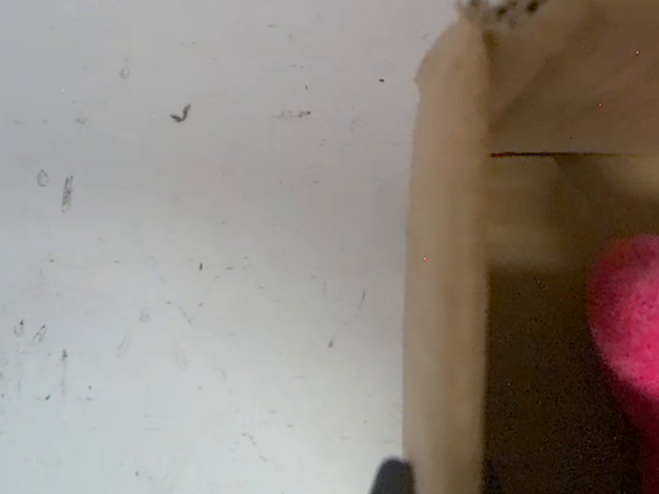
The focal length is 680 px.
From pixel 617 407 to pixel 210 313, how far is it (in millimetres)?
138

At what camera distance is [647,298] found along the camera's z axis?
6.43 inches

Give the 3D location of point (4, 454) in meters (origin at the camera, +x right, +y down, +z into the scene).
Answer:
(-0.106, 0.061, 0.265)

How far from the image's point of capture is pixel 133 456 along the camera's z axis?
0.256 metres

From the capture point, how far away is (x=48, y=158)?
26.5 centimetres

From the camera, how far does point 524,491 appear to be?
0.215m

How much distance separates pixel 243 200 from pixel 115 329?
0.059m

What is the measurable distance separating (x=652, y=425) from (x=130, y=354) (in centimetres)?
17.1

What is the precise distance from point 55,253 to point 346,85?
11.7 centimetres

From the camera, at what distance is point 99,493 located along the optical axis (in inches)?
10.17

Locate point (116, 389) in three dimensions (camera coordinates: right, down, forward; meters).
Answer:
(-0.070, 0.042, 0.258)

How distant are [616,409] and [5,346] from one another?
20.6 centimetres

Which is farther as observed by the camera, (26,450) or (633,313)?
(26,450)

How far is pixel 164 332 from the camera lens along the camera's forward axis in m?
0.255

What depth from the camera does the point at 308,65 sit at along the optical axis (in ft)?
0.811

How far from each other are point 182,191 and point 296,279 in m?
0.051

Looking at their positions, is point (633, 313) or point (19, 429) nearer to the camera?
point (633, 313)

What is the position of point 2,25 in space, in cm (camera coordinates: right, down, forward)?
(-12.3, -8.1, 27.0)

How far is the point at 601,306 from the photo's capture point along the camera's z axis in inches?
6.74

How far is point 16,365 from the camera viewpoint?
26.5cm
